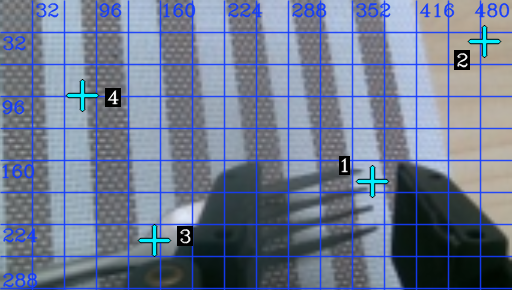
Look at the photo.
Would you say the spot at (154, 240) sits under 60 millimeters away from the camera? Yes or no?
No

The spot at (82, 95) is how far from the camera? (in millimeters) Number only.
140

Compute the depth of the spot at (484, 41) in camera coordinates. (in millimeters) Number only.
174

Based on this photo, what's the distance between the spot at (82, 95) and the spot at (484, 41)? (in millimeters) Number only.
146

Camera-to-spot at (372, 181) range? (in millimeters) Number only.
150

